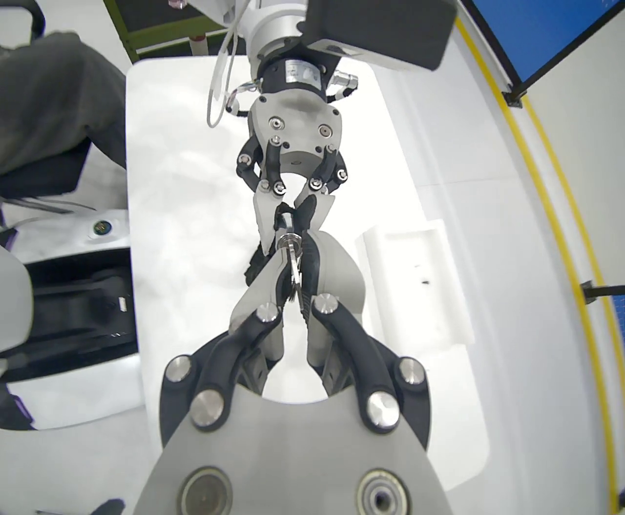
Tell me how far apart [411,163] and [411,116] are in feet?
1.12

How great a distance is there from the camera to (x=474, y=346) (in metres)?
1.15

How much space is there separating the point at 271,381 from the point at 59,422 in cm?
63.9

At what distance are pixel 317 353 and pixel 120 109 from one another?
70.3 centimetres

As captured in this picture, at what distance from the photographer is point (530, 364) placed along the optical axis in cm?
120.1

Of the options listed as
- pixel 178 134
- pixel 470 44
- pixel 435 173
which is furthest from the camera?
pixel 470 44

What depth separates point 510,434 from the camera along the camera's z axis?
1.09 metres

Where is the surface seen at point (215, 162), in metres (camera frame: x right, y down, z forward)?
(-0.182, -0.175, 0.466)

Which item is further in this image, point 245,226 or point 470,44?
point 470,44

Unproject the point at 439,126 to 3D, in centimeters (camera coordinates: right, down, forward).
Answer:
(85.6, -78.4, 142.7)

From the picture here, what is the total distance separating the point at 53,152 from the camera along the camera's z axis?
0.49 meters

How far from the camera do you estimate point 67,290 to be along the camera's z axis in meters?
0.62

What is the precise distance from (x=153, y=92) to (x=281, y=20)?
1.489 feet

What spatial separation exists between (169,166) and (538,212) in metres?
2.11

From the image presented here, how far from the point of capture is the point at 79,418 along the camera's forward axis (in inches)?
21.66

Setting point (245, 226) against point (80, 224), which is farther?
point (80, 224)

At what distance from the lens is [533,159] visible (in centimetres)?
157.3

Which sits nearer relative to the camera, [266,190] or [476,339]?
[266,190]

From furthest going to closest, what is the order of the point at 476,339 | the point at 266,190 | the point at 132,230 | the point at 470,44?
the point at 470,44, the point at 476,339, the point at 132,230, the point at 266,190

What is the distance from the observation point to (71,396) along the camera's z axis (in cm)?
54.7

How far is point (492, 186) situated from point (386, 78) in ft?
3.16

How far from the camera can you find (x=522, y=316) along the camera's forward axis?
1.25 metres

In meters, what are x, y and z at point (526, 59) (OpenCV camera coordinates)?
(1.615, -1.384, 1.478)
